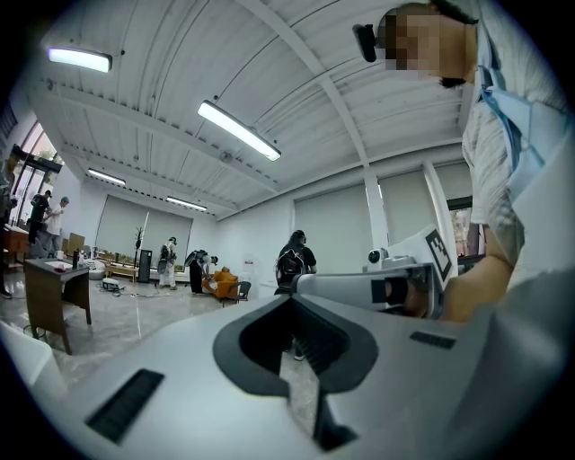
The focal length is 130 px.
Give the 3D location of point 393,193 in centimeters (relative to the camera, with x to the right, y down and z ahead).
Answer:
(174.7, -57.1, 186.7)

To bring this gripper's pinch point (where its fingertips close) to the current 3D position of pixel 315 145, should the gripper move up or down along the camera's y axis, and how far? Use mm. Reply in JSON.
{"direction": "up", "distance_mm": 1417}

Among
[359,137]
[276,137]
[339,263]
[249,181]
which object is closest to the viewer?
[359,137]

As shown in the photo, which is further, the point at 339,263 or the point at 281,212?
the point at 281,212

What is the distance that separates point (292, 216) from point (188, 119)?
104.52 inches

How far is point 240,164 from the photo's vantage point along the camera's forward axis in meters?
2.41

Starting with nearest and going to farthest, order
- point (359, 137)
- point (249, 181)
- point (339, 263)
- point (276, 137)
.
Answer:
point (359, 137) < point (276, 137) < point (339, 263) < point (249, 181)

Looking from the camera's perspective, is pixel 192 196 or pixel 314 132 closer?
pixel 314 132

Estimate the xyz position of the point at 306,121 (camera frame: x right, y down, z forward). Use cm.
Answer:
(27.2, -147.7, 158.2)

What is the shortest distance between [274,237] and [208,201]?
2.35 meters

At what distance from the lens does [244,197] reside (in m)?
3.95

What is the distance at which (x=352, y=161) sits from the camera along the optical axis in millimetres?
2079

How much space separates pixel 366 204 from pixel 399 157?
1.00 meters

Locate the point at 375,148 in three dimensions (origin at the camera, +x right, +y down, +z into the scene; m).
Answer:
(1.463, -1.313, 1.807)

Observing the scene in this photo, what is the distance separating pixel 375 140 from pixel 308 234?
2.10 m

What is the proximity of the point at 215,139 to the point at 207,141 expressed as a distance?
16.3 centimetres

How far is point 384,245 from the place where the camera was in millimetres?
1751

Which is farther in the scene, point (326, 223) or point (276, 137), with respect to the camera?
point (326, 223)

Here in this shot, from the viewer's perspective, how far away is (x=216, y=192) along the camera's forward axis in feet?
11.94

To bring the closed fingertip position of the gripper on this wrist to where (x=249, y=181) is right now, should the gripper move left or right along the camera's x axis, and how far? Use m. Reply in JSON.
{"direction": "left", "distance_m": 0.915}

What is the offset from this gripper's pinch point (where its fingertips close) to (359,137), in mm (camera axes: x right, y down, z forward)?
(1010, -1321, 1446)

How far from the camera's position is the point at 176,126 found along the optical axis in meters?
1.44

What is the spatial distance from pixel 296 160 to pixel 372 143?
1.37m

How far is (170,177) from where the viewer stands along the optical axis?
2.74 m

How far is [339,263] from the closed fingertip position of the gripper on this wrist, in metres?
2.39

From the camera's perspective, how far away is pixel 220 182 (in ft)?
10.31

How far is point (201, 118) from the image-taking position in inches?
55.72
